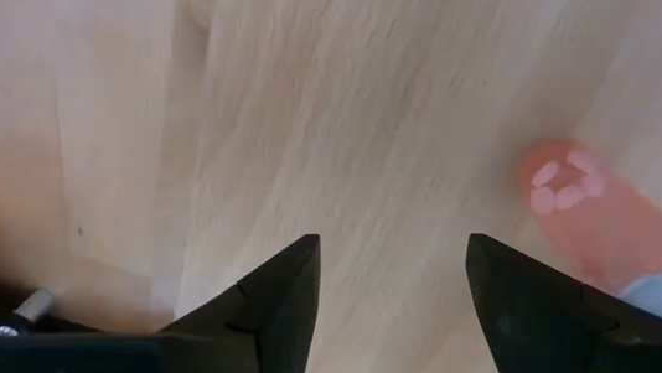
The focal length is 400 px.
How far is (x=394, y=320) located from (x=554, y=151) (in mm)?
89

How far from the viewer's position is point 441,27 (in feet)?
0.344

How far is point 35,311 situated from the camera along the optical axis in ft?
0.784

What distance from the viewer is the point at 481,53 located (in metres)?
0.107

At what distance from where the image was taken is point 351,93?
11.7cm

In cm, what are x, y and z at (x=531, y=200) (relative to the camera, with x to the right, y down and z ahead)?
(6.5, 0.4, 12.5)

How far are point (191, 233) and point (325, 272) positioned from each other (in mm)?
52

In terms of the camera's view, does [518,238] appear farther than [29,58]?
No

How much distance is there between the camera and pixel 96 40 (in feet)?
0.546

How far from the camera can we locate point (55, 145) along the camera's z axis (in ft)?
0.638

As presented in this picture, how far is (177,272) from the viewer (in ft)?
0.735

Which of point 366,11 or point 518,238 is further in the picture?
point 518,238

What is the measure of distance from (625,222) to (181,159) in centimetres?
17.7

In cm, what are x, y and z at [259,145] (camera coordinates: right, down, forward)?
(-2.3, -1.3, 13.0)

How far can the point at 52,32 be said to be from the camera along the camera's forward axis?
16.8 centimetres

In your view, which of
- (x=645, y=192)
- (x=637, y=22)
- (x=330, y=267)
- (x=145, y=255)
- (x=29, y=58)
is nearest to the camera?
(x=637, y=22)

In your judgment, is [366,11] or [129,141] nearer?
[366,11]

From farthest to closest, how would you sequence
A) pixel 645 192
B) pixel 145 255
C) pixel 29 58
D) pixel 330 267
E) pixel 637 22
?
pixel 145 255
pixel 29 58
pixel 330 267
pixel 645 192
pixel 637 22

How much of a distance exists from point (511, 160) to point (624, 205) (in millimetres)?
39

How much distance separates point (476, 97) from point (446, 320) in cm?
9.1

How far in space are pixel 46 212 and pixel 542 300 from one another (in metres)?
0.237

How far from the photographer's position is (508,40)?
104 mm

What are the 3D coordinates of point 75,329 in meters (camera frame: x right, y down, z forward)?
(-0.157, 0.088, 0.254)
